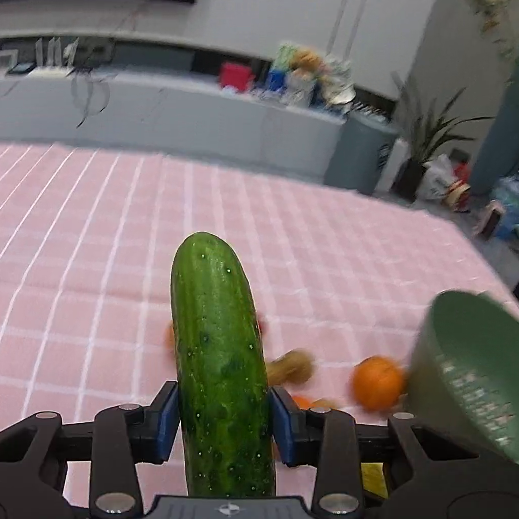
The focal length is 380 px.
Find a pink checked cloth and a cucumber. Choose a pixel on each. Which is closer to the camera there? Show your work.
Pink checked cloth: at (23, 268), depth ≈ 33.5 cm
Cucumber: at (219, 364), depth ≈ 13.5 cm
Comparison: 13.5 < 33.5
Answer: cucumber
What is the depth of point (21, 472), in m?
0.062
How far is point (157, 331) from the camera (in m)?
0.319
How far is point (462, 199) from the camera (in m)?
2.011
